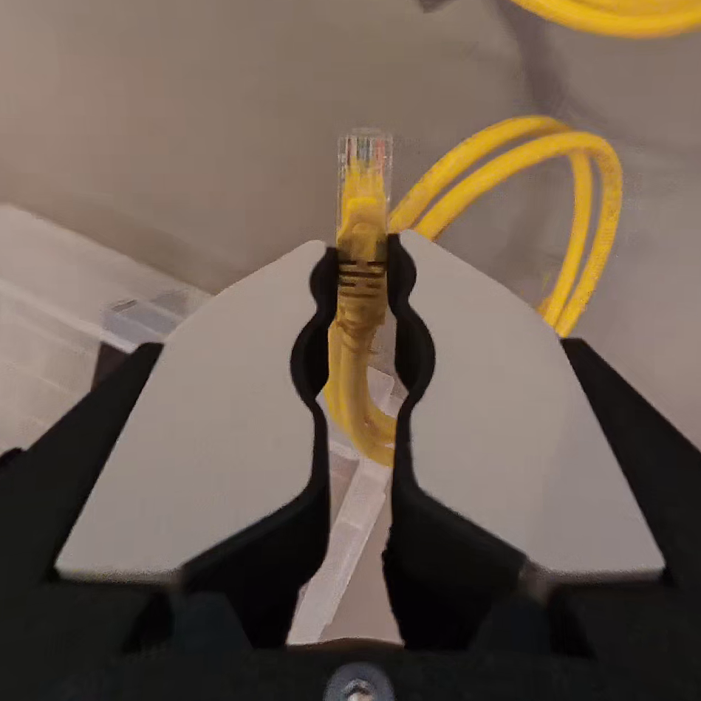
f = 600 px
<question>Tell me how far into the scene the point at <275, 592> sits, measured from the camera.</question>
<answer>77 mm</answer>
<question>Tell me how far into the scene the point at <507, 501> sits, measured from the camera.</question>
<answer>71 mm</answer>
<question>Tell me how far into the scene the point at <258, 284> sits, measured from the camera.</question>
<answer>108 mm</answer>
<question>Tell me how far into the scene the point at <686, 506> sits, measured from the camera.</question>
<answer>70 mm</answer>
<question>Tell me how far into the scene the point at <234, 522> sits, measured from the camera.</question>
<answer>70 mm</answer>
